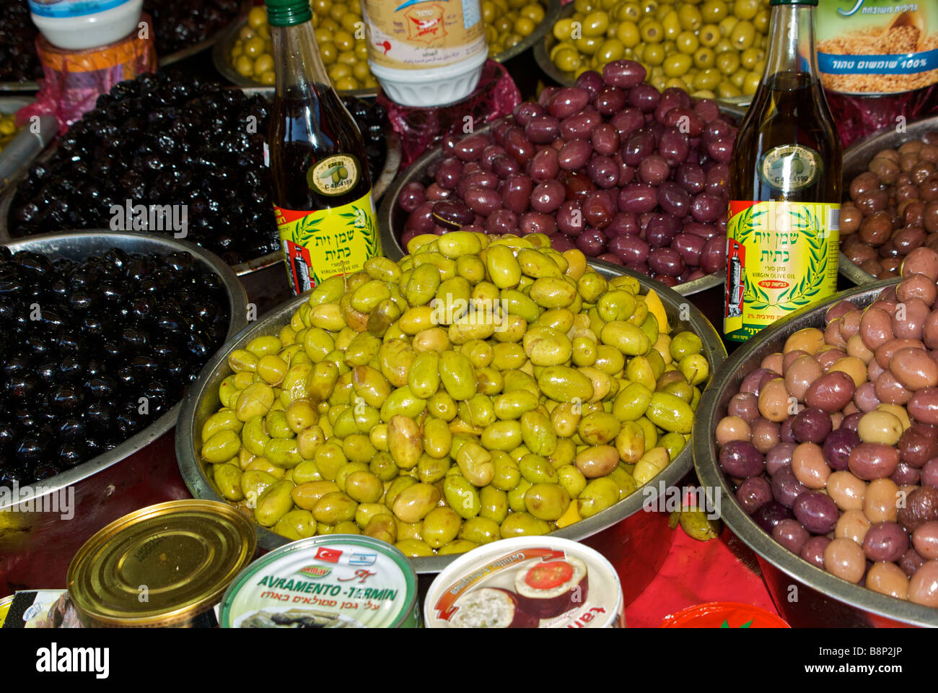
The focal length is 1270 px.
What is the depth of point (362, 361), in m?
0.81
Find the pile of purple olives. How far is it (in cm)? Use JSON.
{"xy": [592, 175], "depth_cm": 104.5}
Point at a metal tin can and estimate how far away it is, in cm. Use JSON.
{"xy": [325, 587], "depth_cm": 63.1}
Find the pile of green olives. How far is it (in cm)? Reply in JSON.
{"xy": [456, 400], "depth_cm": 77.5}
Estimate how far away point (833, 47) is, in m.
1.10
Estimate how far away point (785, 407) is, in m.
0.77
